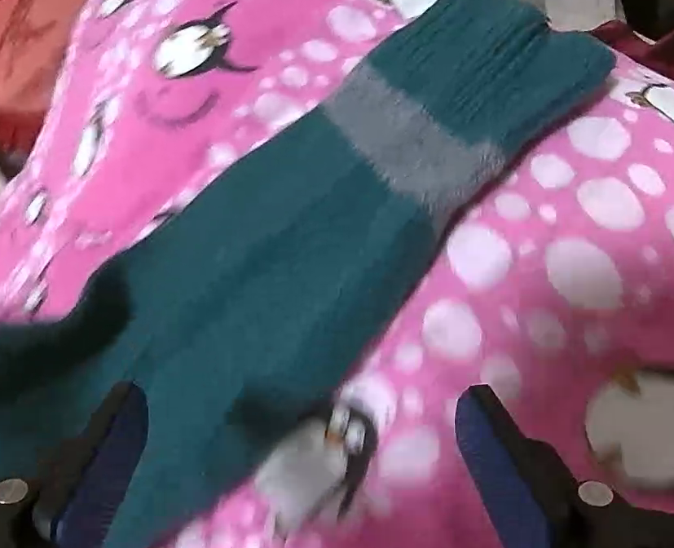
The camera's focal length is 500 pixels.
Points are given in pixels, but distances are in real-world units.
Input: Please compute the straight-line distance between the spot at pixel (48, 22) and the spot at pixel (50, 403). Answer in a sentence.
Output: As the crow flies, the spot at pixel (48, 22) to the spot at pixel (50, 403) is 57.2 cm.
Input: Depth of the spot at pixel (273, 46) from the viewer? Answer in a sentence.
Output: The camera is separated from the spot at pixel (273, 46) by 22.5 cm.
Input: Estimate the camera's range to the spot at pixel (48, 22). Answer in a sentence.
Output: From the viewpoint of this photo, the spot at pixel (48, 22) is 51.1 cm away.
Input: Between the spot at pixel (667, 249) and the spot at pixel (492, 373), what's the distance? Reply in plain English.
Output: Straight-line distance, the spot at pixel (667, 249) to the spot at pixel (492, 373): 6.3 cm.
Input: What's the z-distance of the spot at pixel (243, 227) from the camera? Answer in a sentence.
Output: The camera depth at the spot at pixel (243, 227) is 18.9 cm.
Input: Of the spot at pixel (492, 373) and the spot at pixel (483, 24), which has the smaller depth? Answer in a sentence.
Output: Of the spot at pixel (492, 373) and the spot at pixel (483, 24), the shallower in depth is the spot at pixel (492, 373).
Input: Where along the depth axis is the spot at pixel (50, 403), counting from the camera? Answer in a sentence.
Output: The spot at pixel (50, 403) appears at a camera distance of 16.9 cm.
